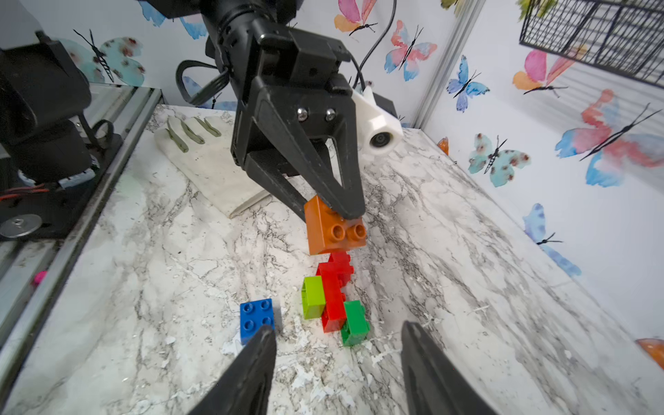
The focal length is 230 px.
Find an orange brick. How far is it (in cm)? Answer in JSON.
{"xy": [335, 234], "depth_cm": 12.9}
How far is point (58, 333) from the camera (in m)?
0.205
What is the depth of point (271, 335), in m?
0.093
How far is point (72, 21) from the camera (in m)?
0.436
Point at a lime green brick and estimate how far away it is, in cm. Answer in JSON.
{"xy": [312, 287], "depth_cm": 25.2}
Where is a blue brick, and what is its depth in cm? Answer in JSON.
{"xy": [257, 313], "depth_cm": 23.3}
